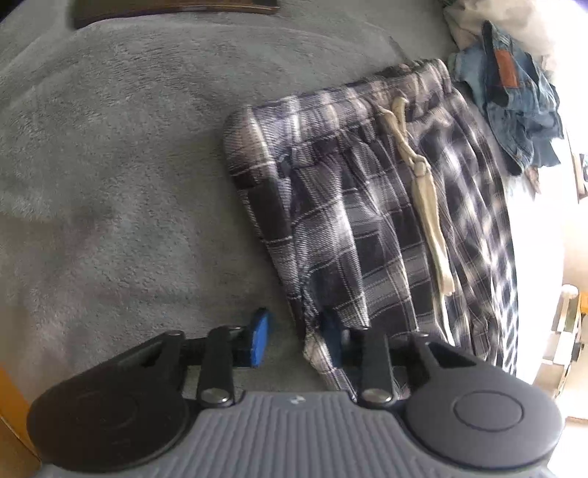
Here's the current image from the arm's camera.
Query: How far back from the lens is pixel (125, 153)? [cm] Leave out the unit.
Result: 11.5
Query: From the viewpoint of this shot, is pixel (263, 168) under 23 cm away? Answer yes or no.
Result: yes
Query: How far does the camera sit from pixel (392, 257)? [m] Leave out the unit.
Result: 0.164
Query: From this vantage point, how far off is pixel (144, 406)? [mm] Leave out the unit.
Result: 50
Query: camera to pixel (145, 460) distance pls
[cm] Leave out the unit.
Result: 3.5
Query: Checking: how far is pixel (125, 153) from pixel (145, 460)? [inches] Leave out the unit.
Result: 5.3
